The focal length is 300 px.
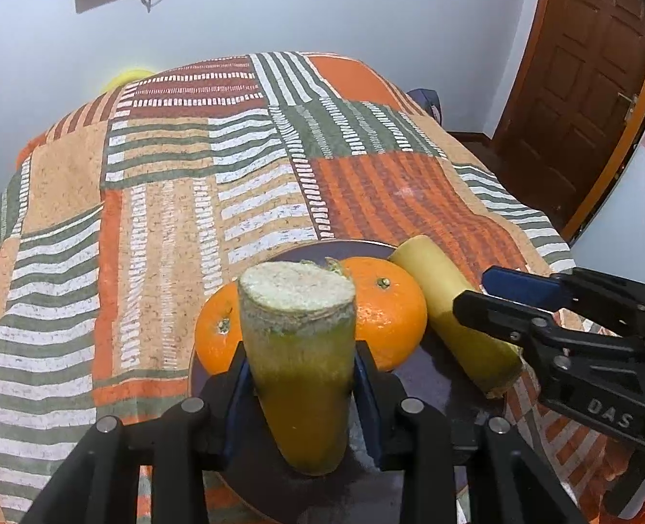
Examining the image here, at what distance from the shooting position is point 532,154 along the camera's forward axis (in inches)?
58.94

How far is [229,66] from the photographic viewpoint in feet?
1.25

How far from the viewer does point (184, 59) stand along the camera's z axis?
2.669ft

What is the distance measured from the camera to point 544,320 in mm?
100

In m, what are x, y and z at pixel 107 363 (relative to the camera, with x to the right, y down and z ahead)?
(-0.145, 0.068, 0.153)

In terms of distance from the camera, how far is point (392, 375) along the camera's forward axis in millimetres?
93

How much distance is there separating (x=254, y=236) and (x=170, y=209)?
91 mm

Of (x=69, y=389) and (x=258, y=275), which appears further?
(x=69, y=389)

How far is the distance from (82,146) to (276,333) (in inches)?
13.42

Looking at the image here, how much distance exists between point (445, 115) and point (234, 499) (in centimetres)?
196.5

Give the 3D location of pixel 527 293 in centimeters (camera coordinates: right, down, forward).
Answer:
(12.1, 1.7, 14.4)

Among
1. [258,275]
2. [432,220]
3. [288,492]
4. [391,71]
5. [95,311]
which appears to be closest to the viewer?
[258,275]

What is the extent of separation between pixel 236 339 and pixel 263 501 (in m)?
0.09

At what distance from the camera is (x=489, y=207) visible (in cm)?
32.4

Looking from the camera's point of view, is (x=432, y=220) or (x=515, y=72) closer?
(x=432, y=220)

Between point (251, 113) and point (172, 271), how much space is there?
223 mm

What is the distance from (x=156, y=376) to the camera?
15.4cm

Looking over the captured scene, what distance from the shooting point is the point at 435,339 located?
0.19 meters

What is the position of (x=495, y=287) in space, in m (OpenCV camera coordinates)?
(0.107, 0.014, 0.161)

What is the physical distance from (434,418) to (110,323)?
213 millimetres

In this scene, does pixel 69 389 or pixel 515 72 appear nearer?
pixel 69 389

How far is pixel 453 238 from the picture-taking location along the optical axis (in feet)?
0.79

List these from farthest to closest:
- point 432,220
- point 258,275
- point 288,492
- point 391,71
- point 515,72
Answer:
point 515,72 → point 391,71 → point 432,220 → point 288,492 → point 258,275
